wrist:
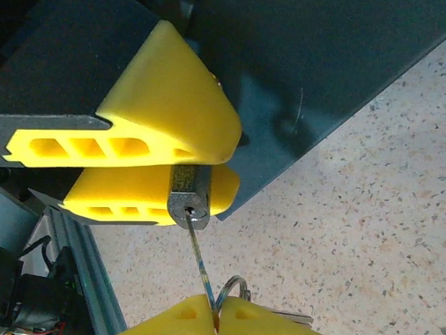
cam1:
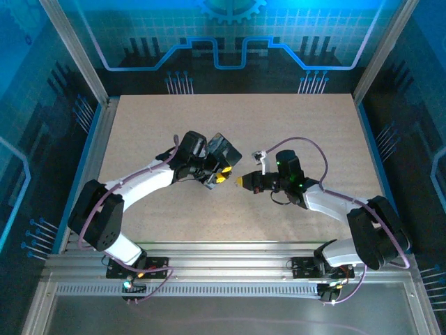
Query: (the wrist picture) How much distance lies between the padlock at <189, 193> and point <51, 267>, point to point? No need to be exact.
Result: 485 mm
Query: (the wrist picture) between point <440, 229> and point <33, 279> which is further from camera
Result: point <33, 279>
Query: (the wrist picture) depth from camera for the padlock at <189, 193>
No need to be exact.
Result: 99 mm
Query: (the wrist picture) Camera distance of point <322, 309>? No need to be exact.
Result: 201 mm
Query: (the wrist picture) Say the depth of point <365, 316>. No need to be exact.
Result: 183 mm
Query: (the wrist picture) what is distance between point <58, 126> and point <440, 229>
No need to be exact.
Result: 181 mm
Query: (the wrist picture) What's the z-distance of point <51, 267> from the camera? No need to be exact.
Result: 493 mm
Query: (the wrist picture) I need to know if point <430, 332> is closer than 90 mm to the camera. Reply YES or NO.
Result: NO
